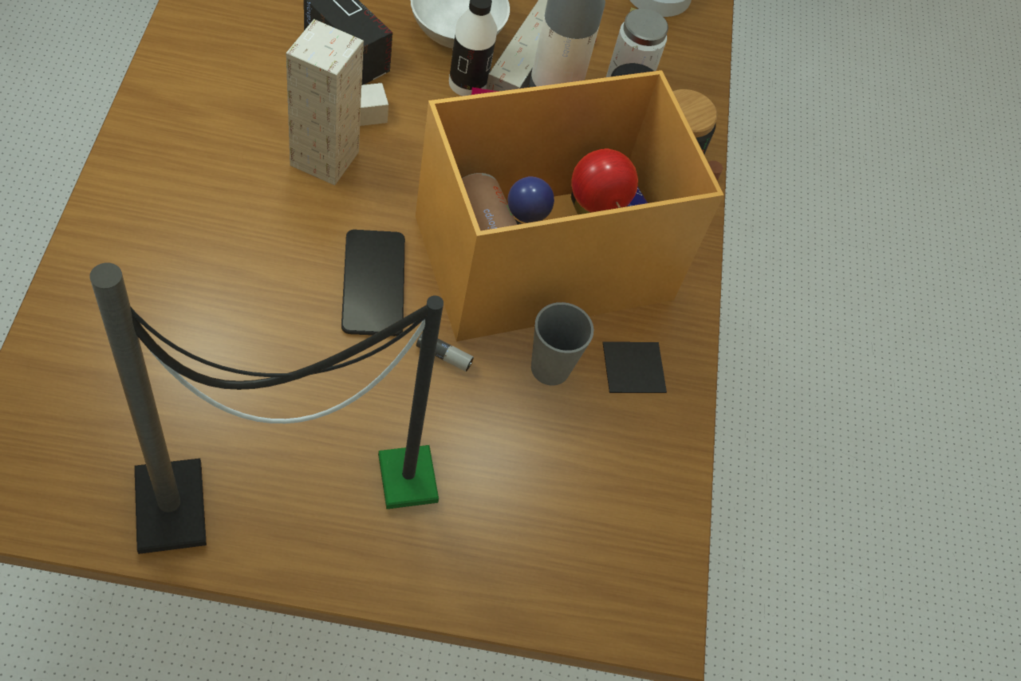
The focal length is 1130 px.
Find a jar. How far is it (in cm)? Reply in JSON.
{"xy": [640, 40], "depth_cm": 157.3}
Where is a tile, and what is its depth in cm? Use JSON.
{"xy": [634, 368], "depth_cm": 142.7}
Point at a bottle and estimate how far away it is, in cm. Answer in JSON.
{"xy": [473, 48], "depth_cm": 155.3}
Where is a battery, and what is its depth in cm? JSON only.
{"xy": [451, 355], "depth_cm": 137.9}
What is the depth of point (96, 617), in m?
1.86
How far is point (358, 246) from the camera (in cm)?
145.8
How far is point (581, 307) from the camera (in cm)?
143.6
